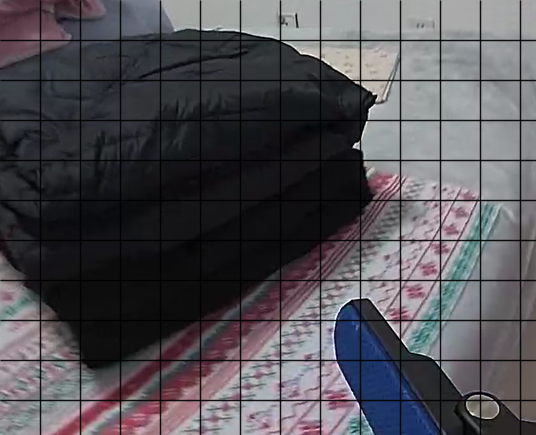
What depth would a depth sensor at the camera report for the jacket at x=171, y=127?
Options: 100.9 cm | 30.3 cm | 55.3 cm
30.3 cm
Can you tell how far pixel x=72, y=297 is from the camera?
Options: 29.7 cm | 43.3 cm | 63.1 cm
29.7 cm
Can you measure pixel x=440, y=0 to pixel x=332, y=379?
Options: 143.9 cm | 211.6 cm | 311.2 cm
143.9 cm
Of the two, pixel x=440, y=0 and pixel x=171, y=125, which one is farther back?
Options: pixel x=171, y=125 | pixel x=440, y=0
pixel x=440, y=0
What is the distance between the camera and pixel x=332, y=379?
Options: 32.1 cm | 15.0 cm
32.1 cm
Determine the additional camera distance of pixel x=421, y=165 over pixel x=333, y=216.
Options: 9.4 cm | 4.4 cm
9.4 cm
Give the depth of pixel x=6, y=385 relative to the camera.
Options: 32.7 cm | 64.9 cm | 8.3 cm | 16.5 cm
32.7 cm
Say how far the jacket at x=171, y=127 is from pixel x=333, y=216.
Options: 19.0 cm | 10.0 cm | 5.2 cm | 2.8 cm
19.0 cm
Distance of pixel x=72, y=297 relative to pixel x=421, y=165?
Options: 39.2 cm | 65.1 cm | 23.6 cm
39.2 cm
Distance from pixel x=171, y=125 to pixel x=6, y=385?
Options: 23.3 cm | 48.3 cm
23.3 cm
